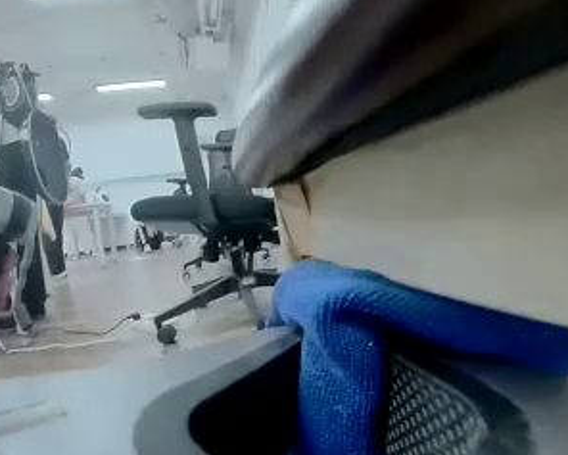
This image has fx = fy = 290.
Has point column 265, row 25 got more than 1 meter of space between it and the camera? Yes or no? Answer: yes
How much distance separates the camera from point column 89, row 33? No need to be exact. Reply in plain English. Answer: 3.7 meters or so.
In this picture, how far from the camera is point column 110, row 104? No need to be exact. Reply in plain English. Answer: I'd estimate 5.0 meters.
Work out how much farther point column 108, row 306 lies from the camera than point column 213, row 256 does. No need to be exact. Reply in plain English. Answer: 0.4 meters farther.
Is point column 325, row 327 or point column 250, row 239 the nearer one? Reply in plain English. Answer: It looks like point column 325, row 327 is nearer.
